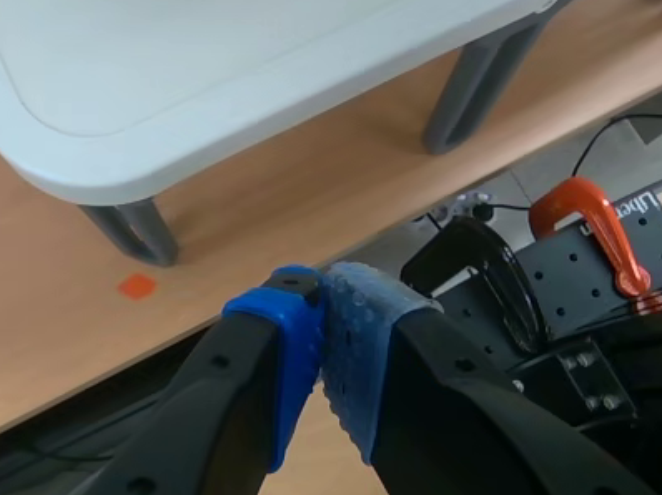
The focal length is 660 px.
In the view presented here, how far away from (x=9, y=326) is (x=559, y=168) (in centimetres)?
113.2

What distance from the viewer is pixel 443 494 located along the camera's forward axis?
3.61 inches

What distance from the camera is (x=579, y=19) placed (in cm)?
57.1

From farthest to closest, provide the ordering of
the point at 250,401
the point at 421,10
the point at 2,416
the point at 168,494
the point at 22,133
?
1. the point at 2,416
2. the point at 421,10
3. the point at 22,133
4. the point at 250,401
5. the point at 168,494

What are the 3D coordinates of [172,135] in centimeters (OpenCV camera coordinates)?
(-6.9, -4.9, 28.1)

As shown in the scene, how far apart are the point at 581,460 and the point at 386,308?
0.04 metres

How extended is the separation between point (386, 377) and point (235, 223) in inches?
15.89

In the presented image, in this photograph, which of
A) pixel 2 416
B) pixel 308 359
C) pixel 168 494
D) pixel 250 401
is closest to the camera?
pixel 168 494

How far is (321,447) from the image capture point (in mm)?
458

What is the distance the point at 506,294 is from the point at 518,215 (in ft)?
2.83

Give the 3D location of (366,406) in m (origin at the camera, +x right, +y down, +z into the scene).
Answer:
(0.006, 0.028, 0.114)

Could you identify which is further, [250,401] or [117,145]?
[117,145]

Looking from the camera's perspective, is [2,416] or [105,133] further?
[2,416]

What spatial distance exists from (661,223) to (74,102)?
42.6cm

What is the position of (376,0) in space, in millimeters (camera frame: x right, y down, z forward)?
(20, -113, 306)

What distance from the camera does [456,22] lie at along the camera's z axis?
308mm

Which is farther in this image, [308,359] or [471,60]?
[471,60]

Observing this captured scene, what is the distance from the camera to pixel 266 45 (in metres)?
0.30

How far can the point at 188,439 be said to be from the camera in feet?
0.25

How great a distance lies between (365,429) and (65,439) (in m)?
0.56

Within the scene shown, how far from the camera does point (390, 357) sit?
107 millimetres

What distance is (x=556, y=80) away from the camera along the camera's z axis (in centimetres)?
55.5

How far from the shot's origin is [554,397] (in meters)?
0.46
